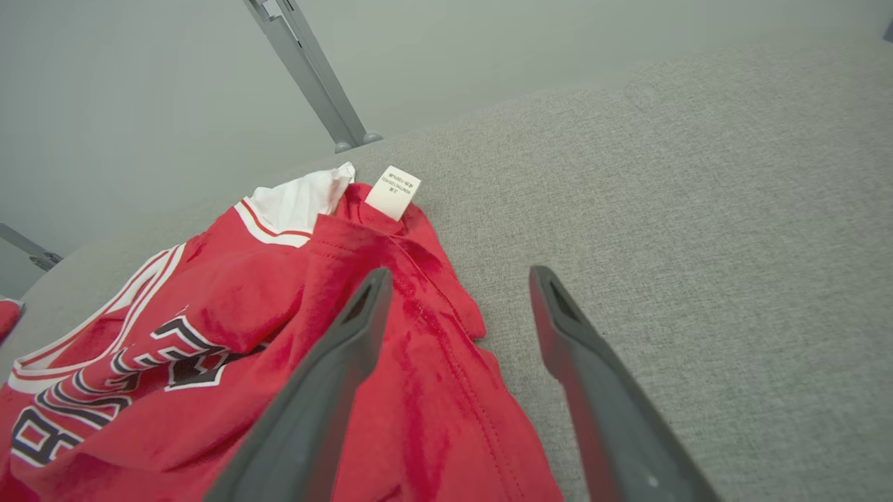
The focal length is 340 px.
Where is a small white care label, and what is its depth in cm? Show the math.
Location: (388, 197)
Edge pixels: (381, 211), (404, 172)
Apparent span = sqrt((404 - 381)^2 + (211 - 172)^2) = 45 px
Actual span ≈ 3.1 cm
Depth = focal length * actual span / apparent span = 340 * 3.1 / 45 = 23.4 cm
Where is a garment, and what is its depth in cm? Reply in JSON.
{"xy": [128, 422], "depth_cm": 17.5}
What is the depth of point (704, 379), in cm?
13.8
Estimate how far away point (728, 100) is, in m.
0.24
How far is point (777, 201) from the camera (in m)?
0.18
